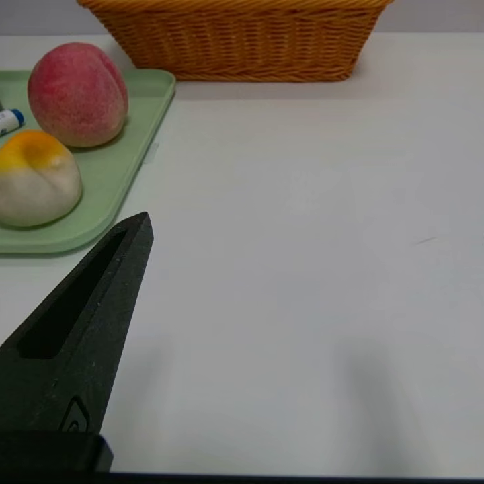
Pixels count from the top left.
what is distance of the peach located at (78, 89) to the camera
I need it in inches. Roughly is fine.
12

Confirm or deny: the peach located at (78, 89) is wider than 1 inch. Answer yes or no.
yes

